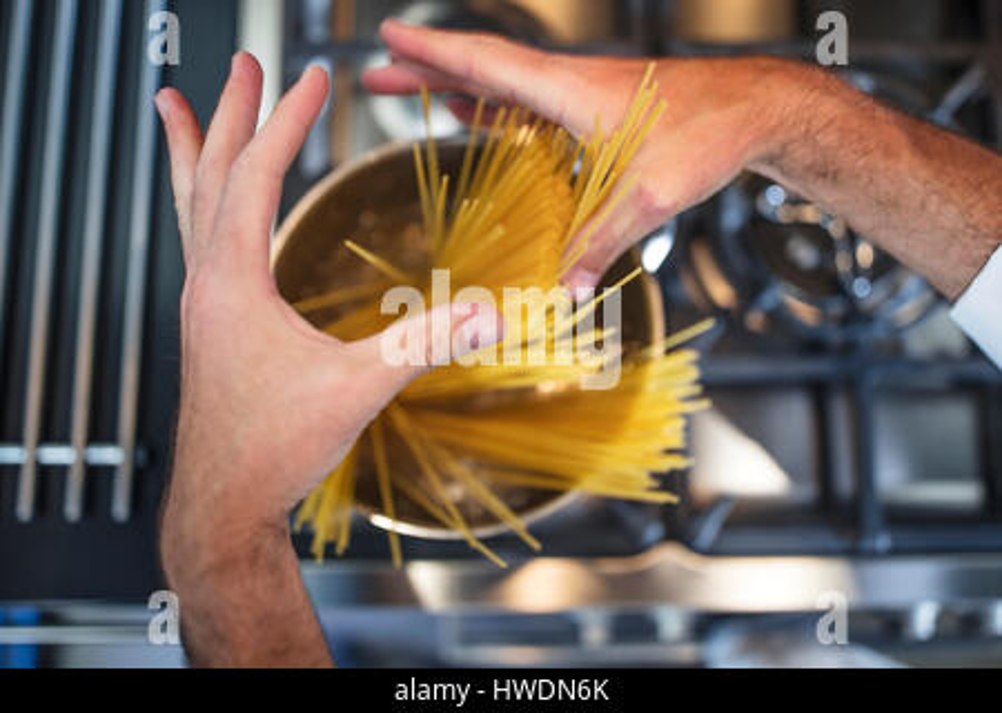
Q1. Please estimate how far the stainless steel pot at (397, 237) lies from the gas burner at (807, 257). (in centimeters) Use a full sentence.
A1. The distance of the stainless steel pot at (397, 237) from the gas burner at (807, 257) is about 27.3 cm.

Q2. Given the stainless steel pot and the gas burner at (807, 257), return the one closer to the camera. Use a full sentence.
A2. From the camera's viewpoint, the closer of the stainless steel pot and the gas burner at (807, 257) is the stainless steel pot.

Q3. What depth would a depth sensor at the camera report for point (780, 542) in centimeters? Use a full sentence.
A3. Looking through the camera, point (780, 542) is about 59.3 cm away.

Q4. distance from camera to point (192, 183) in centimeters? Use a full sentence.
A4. Seen from the camera, point (192, 183) lies at a depth of 44.2 cm.

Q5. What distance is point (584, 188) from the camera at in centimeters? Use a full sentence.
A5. The distance between the lens and point (584, 188) is 44.9 cm.

